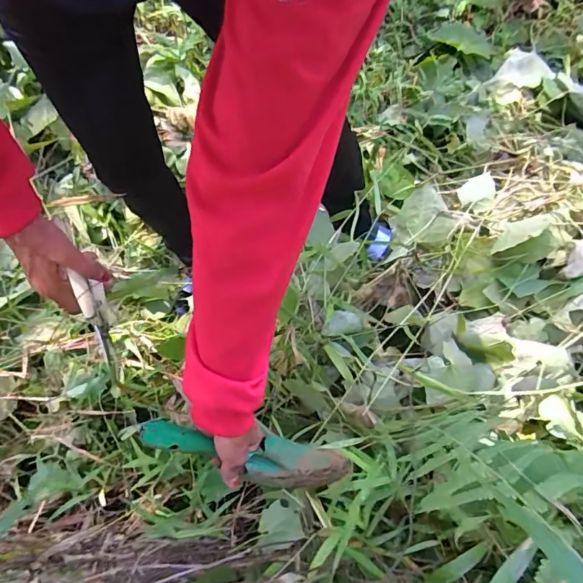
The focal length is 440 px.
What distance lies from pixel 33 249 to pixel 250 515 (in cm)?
36.5

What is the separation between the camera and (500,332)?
63.0 centimetres

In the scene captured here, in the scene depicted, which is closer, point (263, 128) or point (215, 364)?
point (263, 128)

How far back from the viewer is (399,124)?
38.60 inches

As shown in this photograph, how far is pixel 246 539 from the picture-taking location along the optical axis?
1.540 feet

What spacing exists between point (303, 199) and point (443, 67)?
3.015 feet

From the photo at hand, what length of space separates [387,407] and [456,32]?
0.923 metres

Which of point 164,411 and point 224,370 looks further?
point 164,411

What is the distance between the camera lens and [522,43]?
3.334ft

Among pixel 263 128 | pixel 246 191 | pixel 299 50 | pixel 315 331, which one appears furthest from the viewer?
pixel 315 331

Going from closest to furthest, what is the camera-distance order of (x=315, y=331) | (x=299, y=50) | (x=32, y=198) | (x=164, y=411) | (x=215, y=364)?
1. (x=299, y=50)
2. (x=215, y=364)
3. (x=32, y=198)
4. (x=315, y=331)
5. (x=164, y=411)

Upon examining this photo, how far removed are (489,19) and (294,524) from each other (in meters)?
1.166

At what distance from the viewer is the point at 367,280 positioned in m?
0.751

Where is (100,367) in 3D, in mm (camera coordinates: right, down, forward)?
(-307, 122, 704)

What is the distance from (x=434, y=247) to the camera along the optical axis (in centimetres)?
73.0

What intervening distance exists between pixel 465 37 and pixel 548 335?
0.795m

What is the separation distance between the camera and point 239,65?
22.7cm

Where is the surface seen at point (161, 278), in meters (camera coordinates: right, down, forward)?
(-0.267, -0.027, 0.898)

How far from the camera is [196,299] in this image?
0.359 metres

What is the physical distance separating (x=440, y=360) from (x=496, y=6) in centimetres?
95.1

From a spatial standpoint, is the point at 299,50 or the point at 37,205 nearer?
the point at 299,50

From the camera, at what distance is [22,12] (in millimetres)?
457

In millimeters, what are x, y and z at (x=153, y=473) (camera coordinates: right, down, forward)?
(-207, 272, 655)
